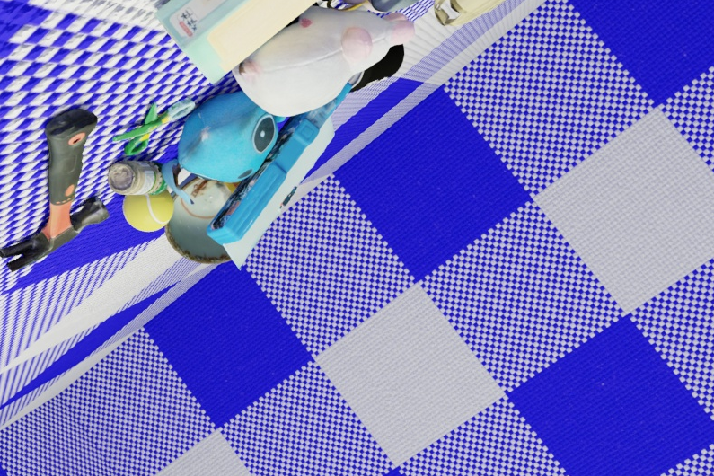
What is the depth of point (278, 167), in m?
1.024
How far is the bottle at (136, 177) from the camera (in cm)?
95.2
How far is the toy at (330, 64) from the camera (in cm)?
79.7
